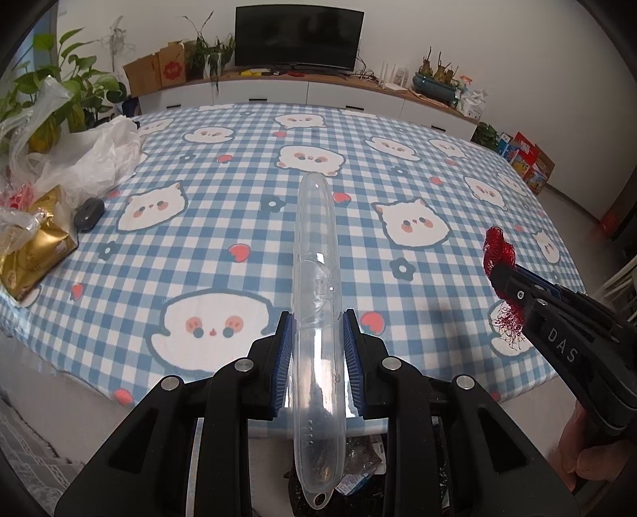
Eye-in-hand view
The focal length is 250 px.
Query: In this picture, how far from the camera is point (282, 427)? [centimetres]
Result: 15.0
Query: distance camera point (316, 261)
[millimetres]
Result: 143
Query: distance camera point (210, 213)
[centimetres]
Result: 26.2
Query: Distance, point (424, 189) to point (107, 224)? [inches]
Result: 18.2
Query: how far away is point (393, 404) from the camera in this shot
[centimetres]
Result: 6.1
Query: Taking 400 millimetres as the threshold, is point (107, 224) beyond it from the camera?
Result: Nope.
